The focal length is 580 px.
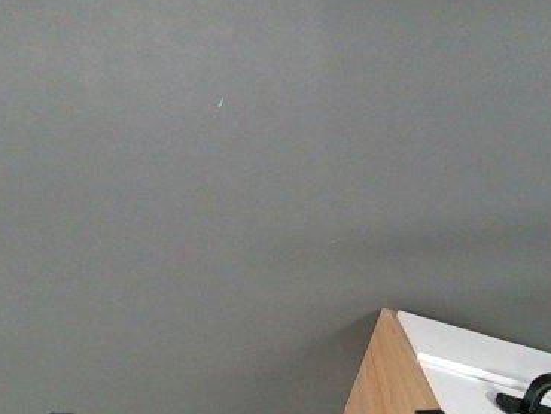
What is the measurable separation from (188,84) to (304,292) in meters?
0.23

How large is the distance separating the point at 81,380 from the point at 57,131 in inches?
10.11

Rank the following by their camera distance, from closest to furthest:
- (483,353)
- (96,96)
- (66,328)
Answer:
1. (483,353)
2. (96,96)
3. (66,328)

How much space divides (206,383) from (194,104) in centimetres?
28.3

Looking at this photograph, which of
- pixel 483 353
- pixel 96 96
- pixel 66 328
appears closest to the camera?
pixel 483 353

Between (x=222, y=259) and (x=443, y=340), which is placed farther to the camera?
(x=222, y=259)

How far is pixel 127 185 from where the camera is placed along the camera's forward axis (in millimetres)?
560

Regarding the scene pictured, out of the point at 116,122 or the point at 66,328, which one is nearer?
the point at 116,122

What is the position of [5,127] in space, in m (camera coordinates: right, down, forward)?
(-0.257, -0.075, 0.554)

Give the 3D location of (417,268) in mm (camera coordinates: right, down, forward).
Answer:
(140, 61, 564)

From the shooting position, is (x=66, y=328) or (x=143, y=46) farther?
(x=66, y=328)

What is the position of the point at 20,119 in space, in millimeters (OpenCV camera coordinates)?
(-242, -82, 552)

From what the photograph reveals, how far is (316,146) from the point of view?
1.795ft

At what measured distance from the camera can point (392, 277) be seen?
0.57 meters

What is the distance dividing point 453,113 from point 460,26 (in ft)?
0.26

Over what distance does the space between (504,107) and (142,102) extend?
337 millimetres

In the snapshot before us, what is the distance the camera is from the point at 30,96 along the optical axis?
0.55m

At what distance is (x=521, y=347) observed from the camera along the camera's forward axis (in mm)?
558

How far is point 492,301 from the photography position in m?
0.57

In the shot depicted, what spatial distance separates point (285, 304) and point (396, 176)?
167 millimetres

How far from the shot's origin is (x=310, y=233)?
0.56 meters

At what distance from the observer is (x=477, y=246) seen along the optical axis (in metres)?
0.56

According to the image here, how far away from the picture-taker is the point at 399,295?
0.57 metres
